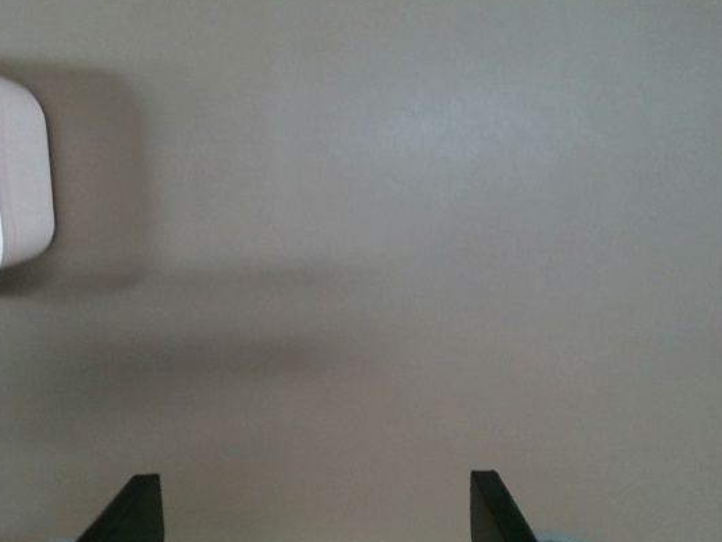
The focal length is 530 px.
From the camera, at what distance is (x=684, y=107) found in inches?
22.28

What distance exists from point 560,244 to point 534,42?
0.22 metres

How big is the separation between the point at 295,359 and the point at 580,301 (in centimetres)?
33.6

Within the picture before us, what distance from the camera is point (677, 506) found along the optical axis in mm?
641

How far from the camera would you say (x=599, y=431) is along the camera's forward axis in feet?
2.06

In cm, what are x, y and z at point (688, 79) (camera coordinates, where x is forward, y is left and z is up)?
(56.1, -34.5, 20.2)

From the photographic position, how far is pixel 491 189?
0.58m

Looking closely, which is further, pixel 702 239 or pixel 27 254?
pixel 702 239

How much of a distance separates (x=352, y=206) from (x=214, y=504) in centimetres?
41.6

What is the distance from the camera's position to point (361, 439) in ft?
2.08

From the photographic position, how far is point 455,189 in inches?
23.00

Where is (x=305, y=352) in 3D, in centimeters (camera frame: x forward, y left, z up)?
(61.8, 6.6, -9.8)

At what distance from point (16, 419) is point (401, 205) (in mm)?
544

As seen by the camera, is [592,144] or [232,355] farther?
[232,355]

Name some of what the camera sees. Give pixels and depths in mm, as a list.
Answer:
- box (10, 180): 475 mm

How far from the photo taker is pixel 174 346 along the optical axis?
61.9cm

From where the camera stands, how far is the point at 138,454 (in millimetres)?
642

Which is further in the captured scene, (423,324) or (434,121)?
(423,324)
